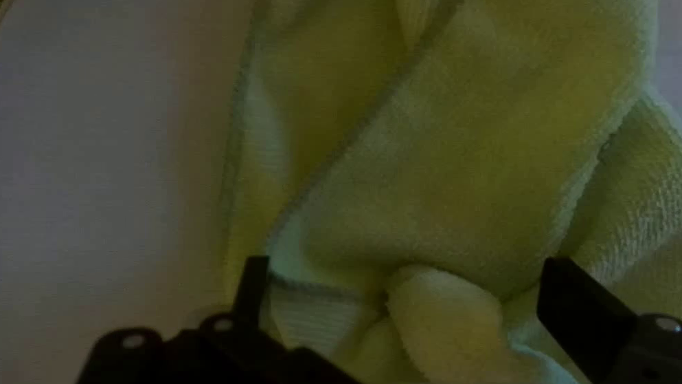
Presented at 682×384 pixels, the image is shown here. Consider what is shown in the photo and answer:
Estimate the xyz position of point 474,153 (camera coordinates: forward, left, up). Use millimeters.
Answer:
(175, -45, 13)

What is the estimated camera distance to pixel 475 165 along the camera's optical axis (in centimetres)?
17.6

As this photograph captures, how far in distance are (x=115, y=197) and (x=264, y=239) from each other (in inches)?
2.14

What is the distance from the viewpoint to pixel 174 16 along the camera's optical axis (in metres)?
0.170

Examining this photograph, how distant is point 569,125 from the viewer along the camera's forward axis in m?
0.166

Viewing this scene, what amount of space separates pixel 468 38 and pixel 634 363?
0.360 ft

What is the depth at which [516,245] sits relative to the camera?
0.175 m

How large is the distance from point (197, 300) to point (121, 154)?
6.0 centimetres

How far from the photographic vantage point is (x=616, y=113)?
163 millimetres

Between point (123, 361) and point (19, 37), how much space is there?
4.78 inches

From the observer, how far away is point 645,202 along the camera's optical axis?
0.551 feet

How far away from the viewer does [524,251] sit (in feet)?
0.575

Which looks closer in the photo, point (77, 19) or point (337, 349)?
point (77, 19)

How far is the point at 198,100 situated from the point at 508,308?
0.132 metres

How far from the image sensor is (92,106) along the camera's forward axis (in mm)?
167

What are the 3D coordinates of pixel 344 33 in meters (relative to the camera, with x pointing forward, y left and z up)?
(0.182, -0.001, 0.057)

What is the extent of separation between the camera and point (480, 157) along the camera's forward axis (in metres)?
0.175

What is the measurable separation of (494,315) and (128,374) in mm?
121

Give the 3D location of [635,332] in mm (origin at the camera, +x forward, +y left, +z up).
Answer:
(117, -66, -32)
